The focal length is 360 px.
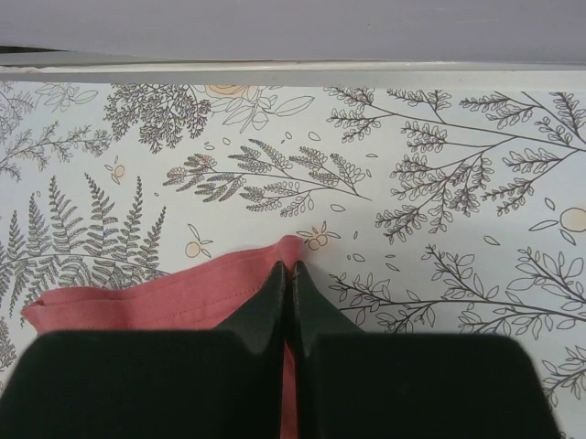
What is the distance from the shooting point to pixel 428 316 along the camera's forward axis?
135 mm

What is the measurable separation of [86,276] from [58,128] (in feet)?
0.355

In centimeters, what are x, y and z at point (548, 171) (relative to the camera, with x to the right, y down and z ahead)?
(9.4, -1.9, 13.1)

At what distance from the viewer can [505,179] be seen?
13.6 centimetres

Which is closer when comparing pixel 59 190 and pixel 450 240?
pixel 450 240

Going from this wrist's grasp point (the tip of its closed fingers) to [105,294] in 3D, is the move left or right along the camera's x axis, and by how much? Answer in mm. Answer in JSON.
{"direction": "left", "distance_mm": 93}

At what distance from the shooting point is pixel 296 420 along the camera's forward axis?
0.217ft

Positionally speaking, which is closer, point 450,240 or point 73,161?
point 450,240

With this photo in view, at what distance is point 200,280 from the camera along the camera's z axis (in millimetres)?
169

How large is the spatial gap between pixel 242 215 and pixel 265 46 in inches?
3.51

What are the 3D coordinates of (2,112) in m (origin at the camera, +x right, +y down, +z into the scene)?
(-0.217, -0.083, 0.265)

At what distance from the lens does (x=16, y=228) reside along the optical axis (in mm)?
231

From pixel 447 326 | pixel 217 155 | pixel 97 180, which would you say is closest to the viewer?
pixel 447 326

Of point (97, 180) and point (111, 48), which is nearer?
point (97, 180)

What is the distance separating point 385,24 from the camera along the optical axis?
0.153m

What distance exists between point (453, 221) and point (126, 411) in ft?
0.441

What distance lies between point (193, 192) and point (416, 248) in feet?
0.369

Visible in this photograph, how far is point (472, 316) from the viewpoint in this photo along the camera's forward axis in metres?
0.130

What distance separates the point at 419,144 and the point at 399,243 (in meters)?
0.043

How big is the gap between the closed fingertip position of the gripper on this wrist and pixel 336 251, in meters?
0.021

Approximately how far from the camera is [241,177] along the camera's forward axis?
0.178 m

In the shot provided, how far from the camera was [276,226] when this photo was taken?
166mm

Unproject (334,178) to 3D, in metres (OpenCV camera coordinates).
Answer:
(0.018, -0.020, 0.160)

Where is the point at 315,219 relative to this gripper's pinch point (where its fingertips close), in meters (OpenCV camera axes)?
(0.011, -0.021, 0.010)

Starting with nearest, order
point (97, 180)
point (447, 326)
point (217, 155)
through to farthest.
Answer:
point (447, 326) < point (217, 155) < point (97, 180)

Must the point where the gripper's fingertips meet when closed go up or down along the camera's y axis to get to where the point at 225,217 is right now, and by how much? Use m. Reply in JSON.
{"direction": "up", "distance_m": 0.022}

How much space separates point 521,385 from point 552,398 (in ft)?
0.383
